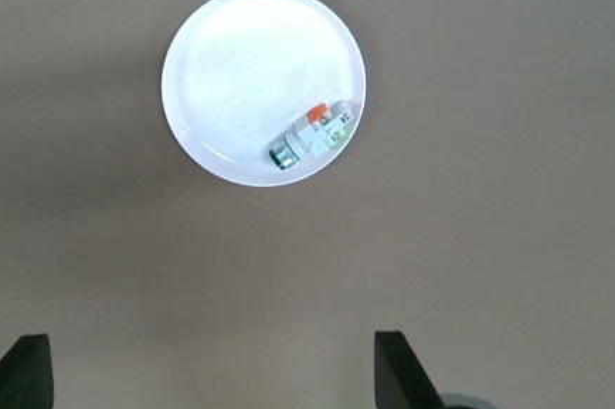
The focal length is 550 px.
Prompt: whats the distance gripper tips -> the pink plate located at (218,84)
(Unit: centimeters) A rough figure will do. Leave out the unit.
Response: 36

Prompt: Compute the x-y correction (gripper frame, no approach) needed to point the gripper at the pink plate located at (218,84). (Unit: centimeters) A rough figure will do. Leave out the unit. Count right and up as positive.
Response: -1, 7

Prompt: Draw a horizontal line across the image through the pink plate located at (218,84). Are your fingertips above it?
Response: no

